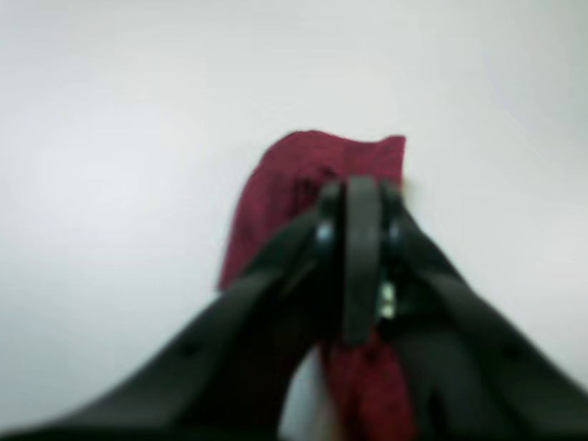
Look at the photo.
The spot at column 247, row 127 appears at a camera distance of 14 cm.
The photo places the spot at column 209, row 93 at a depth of 14 cm.
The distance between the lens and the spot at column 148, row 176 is 13 cm.
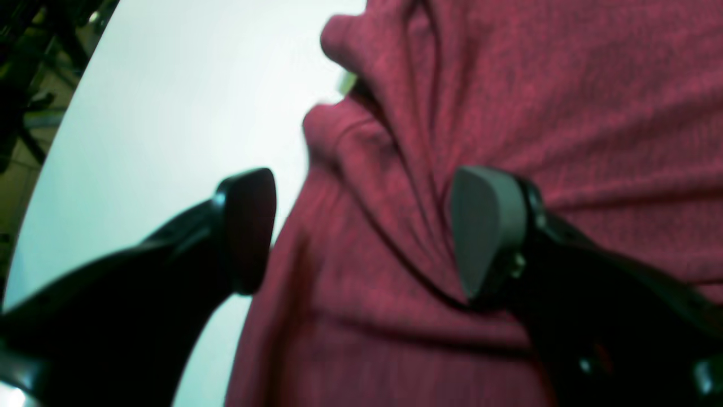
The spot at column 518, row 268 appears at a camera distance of 8 cm.
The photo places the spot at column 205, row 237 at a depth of 7 cm.
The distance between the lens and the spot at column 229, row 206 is 8 cm.
